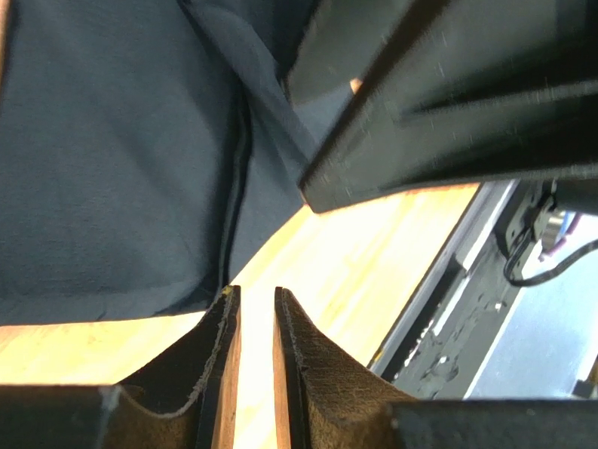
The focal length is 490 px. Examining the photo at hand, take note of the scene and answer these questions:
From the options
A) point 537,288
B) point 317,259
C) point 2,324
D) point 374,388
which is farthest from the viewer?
point 537,288

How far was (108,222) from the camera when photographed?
0.158m

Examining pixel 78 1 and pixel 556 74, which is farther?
pixel 78 1

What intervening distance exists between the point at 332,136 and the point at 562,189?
1.243ft

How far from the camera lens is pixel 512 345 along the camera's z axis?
0.497 meters

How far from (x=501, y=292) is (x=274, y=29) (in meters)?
0.331

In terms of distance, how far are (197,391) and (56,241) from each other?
97mm

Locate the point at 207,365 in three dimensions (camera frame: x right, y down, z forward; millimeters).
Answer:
(-16, 25, 85)

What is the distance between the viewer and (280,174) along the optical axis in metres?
0.211

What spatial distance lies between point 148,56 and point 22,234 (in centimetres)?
6.9

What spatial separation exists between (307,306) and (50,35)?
0.169m

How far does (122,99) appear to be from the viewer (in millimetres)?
154

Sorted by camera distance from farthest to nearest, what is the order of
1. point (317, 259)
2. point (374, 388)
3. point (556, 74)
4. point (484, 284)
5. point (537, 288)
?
1. point (537, 288)
2. point (484, 284)
3. point (317, 259)
4. point (556, 74)
5. point (374, 388)

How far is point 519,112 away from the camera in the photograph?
0.124 metres

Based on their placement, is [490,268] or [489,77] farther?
[490,268]

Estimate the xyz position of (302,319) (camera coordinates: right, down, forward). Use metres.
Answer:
(0.000, 0.023, 0.116)

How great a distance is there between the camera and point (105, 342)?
6.65 inches

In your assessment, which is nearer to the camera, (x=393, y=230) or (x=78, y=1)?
(x=78, y=1)

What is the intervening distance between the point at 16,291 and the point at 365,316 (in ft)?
0.668

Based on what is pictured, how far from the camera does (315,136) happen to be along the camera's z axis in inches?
8.56

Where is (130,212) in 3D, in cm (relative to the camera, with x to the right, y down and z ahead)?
(-5.8, -0.4, 16.3)

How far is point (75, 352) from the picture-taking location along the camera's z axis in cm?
16.1

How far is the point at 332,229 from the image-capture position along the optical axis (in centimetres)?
25.2
